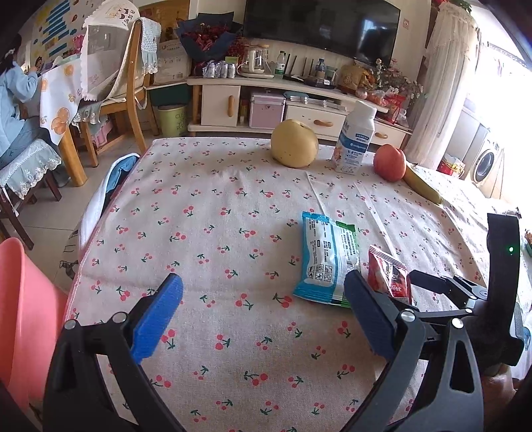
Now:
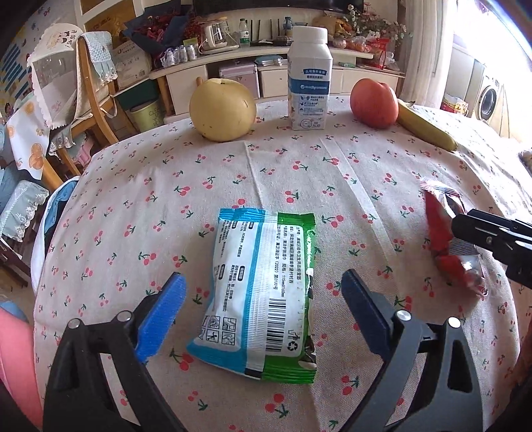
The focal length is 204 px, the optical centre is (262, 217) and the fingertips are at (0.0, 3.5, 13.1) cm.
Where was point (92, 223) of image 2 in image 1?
[177, 198]
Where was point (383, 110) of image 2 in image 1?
[395, 170]
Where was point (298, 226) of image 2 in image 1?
[348, 229]
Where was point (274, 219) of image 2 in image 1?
[334, 223]
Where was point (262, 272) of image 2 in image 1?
[338, 247]
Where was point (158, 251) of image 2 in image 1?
[256, 229]
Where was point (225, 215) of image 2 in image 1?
[306, 215]
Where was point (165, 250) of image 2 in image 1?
[263, 230]
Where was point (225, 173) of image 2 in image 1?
[297, 190]
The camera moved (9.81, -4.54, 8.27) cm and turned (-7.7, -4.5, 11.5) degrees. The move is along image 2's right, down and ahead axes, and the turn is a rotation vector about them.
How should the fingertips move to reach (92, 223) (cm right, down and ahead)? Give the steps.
Same point in image 1: (177, 198)
Lens distortion: too large to triangulate
Depth by eye ≈ 17.6 cm
Right of the camera ≈ -19.9 cm
Down from the camera ≈ 0.8 cm
From the fingertips = (right, down, depth) - fingertips = (-19.9, 0.8, 17.6) - (0.0, 3.5, 13.1) = (-19.9, -2.7, 4.5) cm
Between the fingers? no
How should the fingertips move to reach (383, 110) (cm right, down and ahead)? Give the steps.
Same point in image 1: (395, 170)
Lens distortion: too large to triangulate
Depth by eye ≈ 21.2 cm
Right of the camera ≈ 16.3 cm
Down from the camera ≈ -14.3 cm
From the fingertips = (right, down, depth) - fingertips = (16.3, -14.3, 21.2) - (0.0, 3.5, 13.1) = (16.3, -17.8, 8.1) cm
Between the fingers? no
